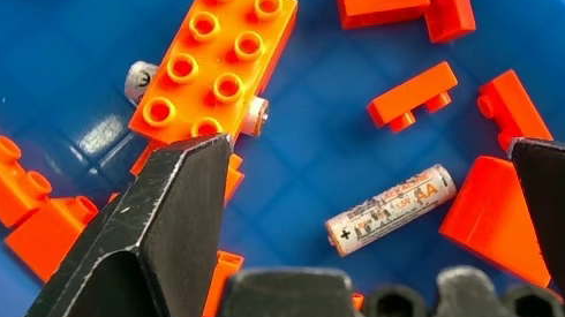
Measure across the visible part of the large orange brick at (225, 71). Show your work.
Real span ≈ 3.1 cm
Edge pixels: (172, 43), (260, 90)
Span in the image = √((260 - 172)² + (90 - 43)²) = 100 px
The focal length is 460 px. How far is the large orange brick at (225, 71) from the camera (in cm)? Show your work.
Distance from the camera = focal length · real span / span in the image = 460 · 3.1 / 100 = 14.3 cm
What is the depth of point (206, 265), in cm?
8.4
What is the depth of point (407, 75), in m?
0.169
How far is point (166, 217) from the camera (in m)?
0.067
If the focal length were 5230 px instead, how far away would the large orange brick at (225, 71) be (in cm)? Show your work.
Distance from the camera = focal length · real span / span in the image = 5230 · 3.1 / 100 = 162.1 cm
